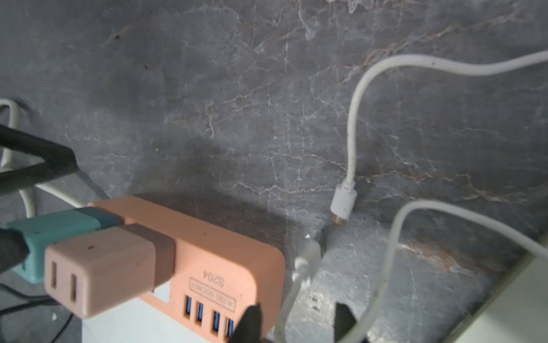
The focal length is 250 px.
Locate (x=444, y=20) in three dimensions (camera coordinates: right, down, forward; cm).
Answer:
(7.7, -6.3, 10.6)

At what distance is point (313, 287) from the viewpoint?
146 millimetres

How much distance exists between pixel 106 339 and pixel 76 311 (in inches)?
5.87

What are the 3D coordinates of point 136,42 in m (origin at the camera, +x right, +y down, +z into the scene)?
(-0.108, -0.096, 0.215)

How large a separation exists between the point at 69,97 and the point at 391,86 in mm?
301

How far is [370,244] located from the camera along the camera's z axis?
0.421 ft

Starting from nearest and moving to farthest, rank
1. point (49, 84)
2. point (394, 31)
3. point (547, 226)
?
point (547, 226), point (394, 31), point (49, 84)

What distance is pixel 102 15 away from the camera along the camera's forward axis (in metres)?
0.236

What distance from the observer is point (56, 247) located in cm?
13.6

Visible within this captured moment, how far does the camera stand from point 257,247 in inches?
6.00

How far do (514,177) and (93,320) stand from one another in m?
0.327

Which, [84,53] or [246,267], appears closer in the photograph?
[246,267]

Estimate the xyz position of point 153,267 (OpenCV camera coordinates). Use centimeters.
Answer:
(-6.5, 4.9, 14.6)

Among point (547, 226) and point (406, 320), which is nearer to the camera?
point (547, 226)

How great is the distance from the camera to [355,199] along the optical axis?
131 millimetres

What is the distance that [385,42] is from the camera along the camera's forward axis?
11.9 centimetres

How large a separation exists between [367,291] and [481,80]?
10.7 centimetres

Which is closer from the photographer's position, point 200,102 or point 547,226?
point 547,226

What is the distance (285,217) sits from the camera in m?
0.153

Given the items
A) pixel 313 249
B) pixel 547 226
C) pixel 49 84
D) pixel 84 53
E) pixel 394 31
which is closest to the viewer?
pixel 547 226

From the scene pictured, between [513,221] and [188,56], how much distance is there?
20.7 centimetres

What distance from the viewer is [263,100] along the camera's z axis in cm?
15.7
